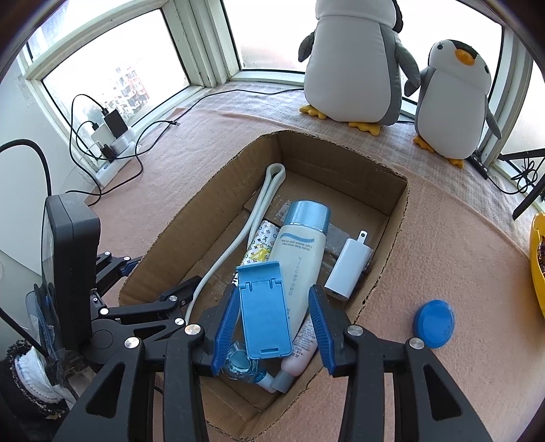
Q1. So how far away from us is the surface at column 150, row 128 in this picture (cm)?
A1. around 41.9 cm

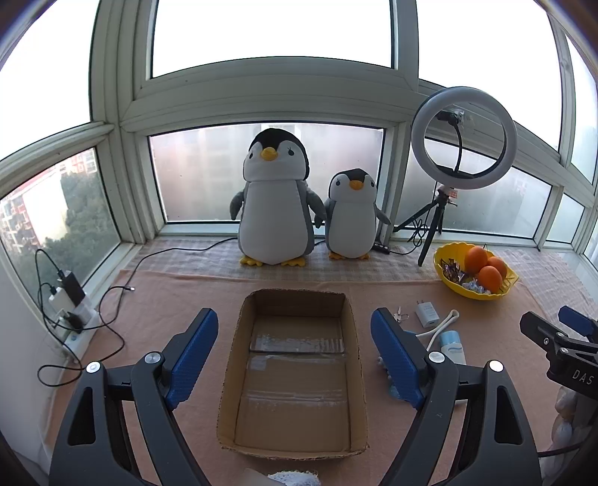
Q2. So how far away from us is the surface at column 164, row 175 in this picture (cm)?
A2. around 56.7 cm

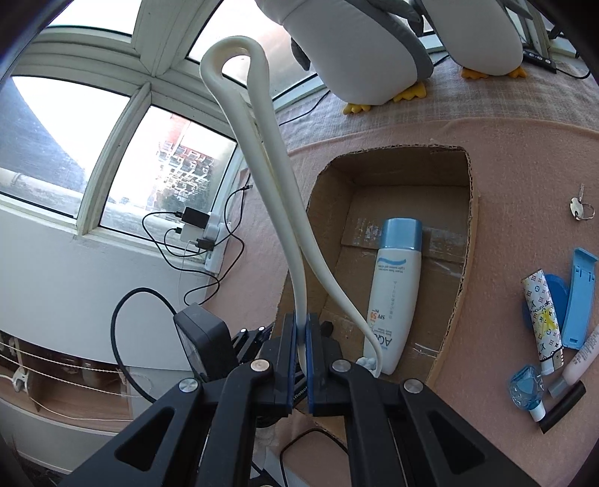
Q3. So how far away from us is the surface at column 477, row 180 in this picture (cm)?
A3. around 17.1 cm

